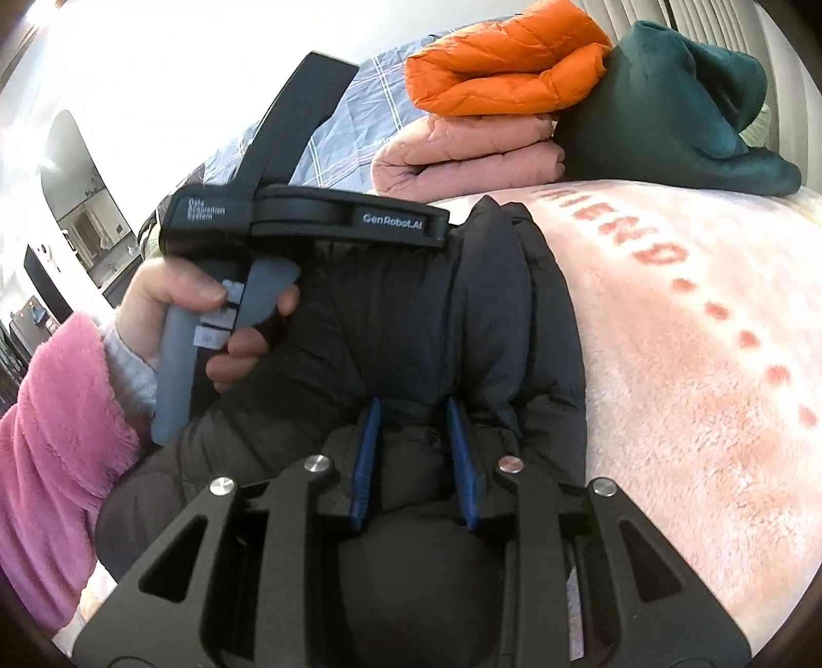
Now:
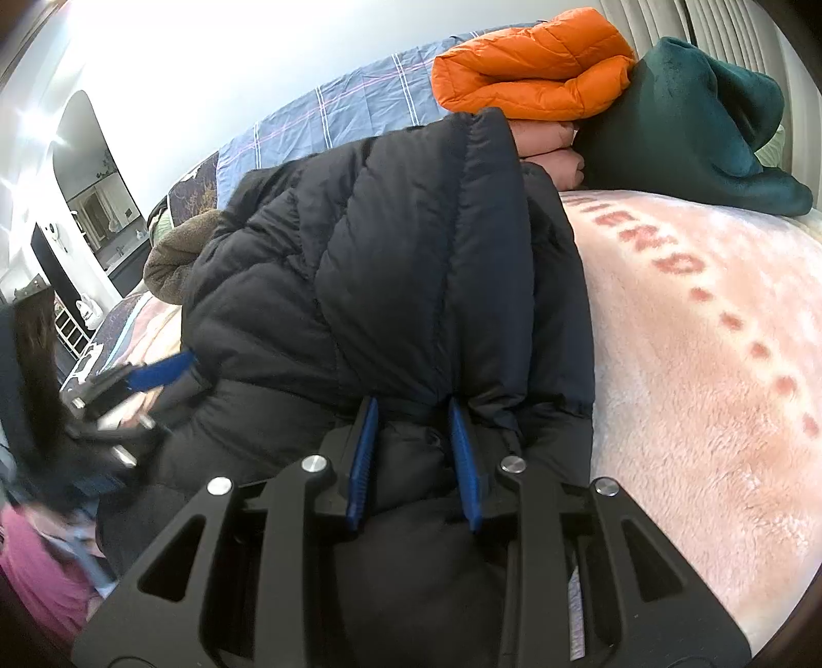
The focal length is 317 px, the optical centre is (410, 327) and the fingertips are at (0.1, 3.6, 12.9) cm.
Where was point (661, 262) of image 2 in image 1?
[642, 254]
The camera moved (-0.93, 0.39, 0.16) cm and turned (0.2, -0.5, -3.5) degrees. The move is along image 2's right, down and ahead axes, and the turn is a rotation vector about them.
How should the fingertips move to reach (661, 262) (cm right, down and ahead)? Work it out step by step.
In image 1: (642, 254)
Lens distortion: too large to triangulate
Estimated depth ≈ 12.5 cm
Right of the camera ≈ 13.2 cm
Down from the camera ≈ -3.4 cm
From the fingertips = (right, down, depth) - fingertips = (13.2, -3.4, 12.5) - (0.1, 3.6, 12.9) = (13.1, -7.0, -0.4) cm
Would closing now pinch that exact spot? no
